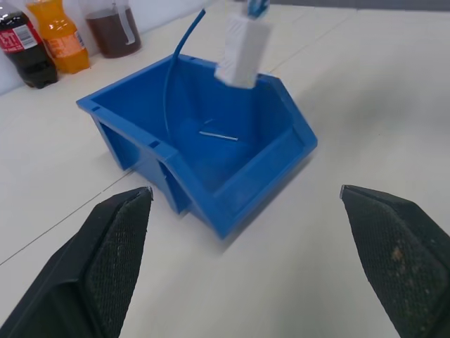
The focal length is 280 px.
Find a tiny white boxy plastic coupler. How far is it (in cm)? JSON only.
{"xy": [242, 49], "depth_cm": 17.0}
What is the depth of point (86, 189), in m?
0.267
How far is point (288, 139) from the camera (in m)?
0.227
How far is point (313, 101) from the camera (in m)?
0.316
